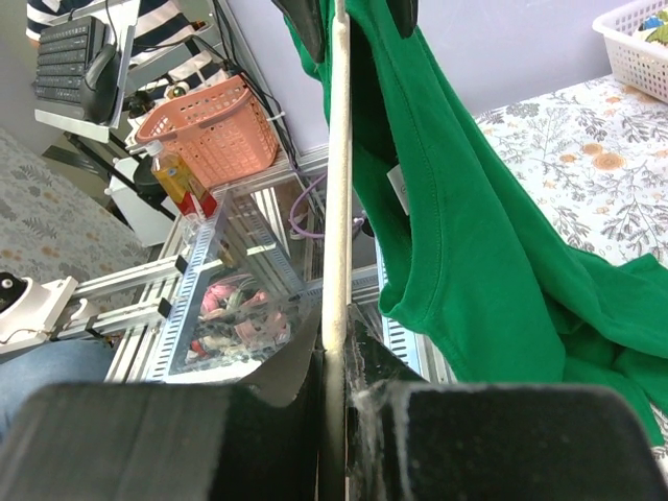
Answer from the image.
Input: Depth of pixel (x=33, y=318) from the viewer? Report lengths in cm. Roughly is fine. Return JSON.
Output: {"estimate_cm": 77}
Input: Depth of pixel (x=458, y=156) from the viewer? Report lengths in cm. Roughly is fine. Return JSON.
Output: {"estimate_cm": 24}
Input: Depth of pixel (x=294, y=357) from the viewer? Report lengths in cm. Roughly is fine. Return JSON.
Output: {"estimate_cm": 9}
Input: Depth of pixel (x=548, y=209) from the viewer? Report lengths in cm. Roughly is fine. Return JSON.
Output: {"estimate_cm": 58}
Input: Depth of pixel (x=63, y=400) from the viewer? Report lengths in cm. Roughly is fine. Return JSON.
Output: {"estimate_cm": 3}
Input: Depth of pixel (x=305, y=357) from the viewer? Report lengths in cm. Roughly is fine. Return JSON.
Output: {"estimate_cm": 9}
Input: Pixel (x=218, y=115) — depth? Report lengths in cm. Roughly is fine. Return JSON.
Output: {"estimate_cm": 82}
